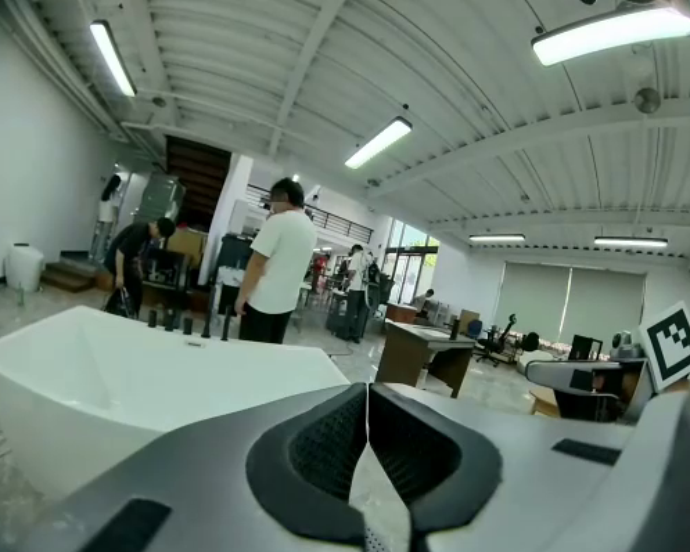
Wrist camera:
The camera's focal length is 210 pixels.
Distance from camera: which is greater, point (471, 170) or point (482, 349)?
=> point (482, 349)
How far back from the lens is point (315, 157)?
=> 3.32 meters
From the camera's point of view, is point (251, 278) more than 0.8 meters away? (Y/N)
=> Y
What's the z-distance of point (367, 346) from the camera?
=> 3.52 meters
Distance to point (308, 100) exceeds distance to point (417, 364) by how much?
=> 0.52 meters
